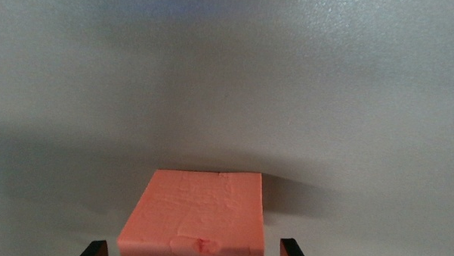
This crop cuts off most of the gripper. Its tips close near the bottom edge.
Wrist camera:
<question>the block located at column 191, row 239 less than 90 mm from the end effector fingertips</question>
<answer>Yes.</answer>
